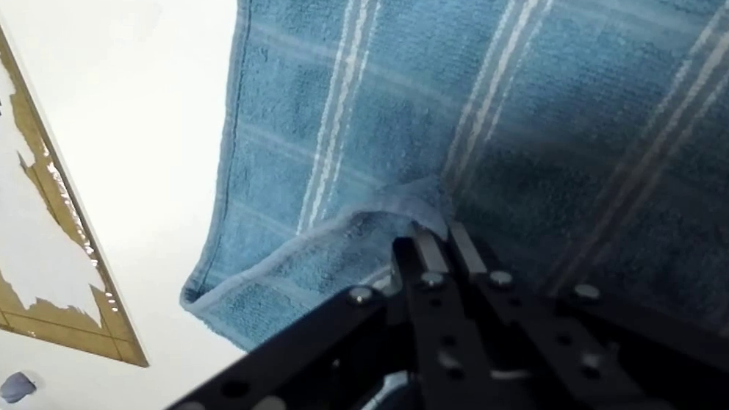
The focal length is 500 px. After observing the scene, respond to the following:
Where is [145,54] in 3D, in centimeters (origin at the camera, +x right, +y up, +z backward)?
(-11.2, 7.7, -25.1)

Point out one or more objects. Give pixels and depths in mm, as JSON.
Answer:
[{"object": "cloth", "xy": [530, 100], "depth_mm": 180}]

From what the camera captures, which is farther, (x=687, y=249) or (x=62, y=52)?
(x=62, y=52)

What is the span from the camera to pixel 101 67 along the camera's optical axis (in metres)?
0.268

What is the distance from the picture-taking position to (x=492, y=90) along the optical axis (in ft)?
0.606

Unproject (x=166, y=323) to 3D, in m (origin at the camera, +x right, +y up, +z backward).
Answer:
(-0.143, -0.085, -0.357)

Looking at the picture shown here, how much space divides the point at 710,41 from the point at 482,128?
0.237 ft

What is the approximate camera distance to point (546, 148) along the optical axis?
0.185 metres

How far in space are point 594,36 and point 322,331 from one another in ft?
0.422

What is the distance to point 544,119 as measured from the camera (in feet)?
0.595

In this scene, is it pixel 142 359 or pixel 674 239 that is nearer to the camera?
pixel 674 239

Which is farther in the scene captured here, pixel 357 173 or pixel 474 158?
pixel 357 173

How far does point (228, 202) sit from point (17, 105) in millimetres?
167

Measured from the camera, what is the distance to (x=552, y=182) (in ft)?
0.622

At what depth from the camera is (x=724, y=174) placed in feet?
0.546

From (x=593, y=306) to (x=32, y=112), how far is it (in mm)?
332

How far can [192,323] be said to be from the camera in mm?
343

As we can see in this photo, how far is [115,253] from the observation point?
344 millimetres
